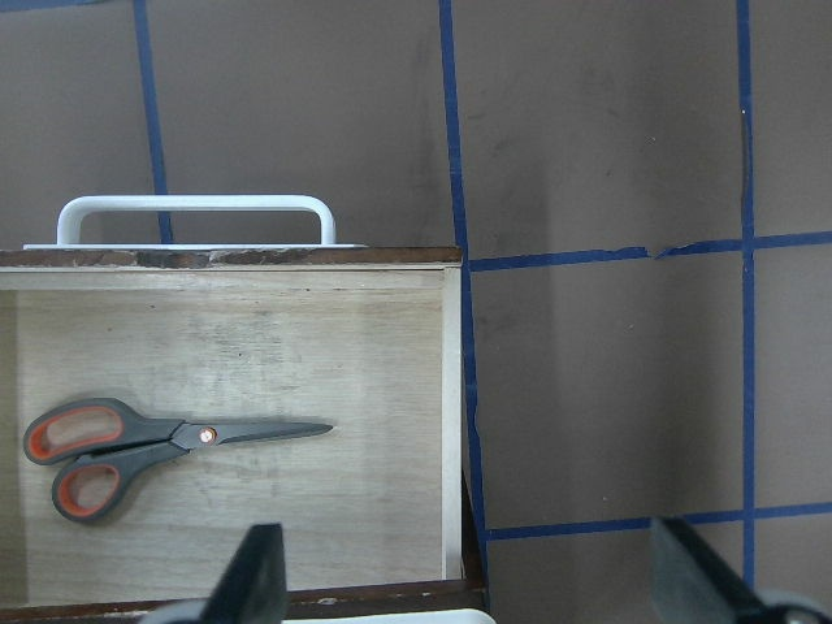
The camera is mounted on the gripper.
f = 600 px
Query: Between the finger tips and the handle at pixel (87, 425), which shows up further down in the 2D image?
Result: The finger tips are further down in the 2D image.
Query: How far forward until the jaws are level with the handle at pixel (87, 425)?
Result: 23.0 cm.
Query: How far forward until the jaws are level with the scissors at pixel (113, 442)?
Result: 22.5 cm.
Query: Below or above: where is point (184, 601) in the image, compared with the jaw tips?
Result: Point (184, 601) appears below the jaw tips in the image.
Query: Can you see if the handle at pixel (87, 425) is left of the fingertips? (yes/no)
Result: Yes.
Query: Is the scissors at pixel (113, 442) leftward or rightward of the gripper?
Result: The scissors at pixel (113, 442)? left.
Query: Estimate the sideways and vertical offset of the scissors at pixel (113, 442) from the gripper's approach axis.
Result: It's 21.0 cm left and 4.7 cm down in the gripper's frame.
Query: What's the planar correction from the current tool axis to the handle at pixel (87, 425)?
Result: To center the handle at pixel (87, 425) on the tool axis, the gripper moves 22.9 cm left and 3.7 cm down.
